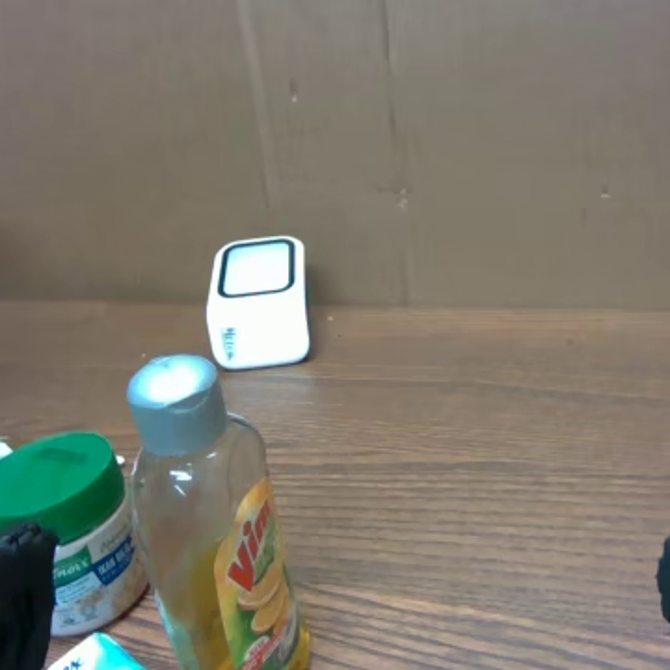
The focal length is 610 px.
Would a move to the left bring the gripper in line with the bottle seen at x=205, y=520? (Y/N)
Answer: Y
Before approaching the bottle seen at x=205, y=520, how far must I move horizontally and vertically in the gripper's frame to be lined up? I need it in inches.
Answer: 2.3 in left, then 3.1 in down
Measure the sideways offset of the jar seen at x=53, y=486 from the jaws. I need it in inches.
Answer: 6.1 in left
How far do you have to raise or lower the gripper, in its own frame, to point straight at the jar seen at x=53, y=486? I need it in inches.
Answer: 4.6 in down
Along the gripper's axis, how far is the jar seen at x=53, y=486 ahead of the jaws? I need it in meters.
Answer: ~0.160 m
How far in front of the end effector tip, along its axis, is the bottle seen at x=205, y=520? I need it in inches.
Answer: ~3.7 in
